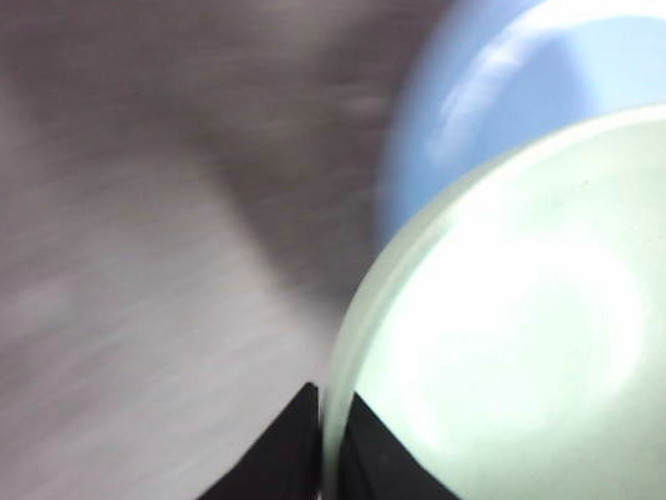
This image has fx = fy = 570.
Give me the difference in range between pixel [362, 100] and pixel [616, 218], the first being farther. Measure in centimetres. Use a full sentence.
Along the depth axis, pixel [362, 100] lies beyond pixel [616, 218] by 7.4 cm.
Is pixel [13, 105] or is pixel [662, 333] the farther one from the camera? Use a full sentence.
In this photo, of pixel [13, 105] and pixel [662, 333], the more distant one is pixel [13, 105].
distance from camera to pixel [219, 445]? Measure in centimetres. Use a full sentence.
The distance from the camera to pixel [219, 445] is 20.5 cm.
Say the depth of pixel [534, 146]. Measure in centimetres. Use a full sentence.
The z-distance from the camera to pixel [534, 146] is 9.8 cm.
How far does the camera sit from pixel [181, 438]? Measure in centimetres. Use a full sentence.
Pixel [181, 438] has a depth from the camera of 20.2 cm.
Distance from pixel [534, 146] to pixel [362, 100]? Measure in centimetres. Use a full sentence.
Pixel [362, 100] and pixel [534, 146] sit about 11.1 cm from each other.
